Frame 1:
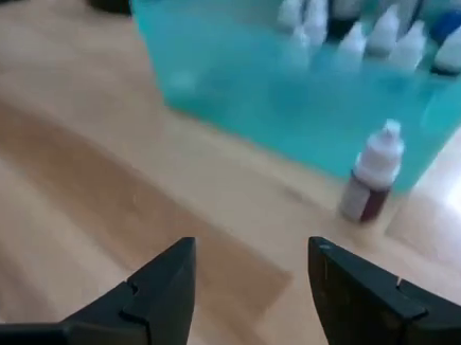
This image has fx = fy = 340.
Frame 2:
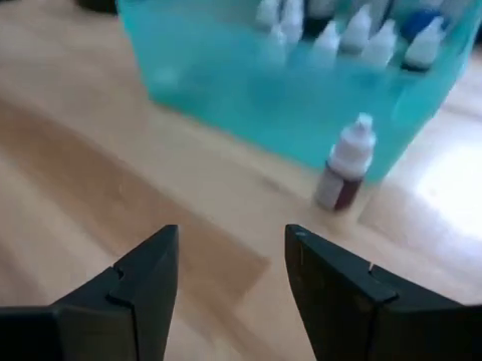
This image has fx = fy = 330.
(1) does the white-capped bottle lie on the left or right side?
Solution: right
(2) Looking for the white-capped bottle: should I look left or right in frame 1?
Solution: right
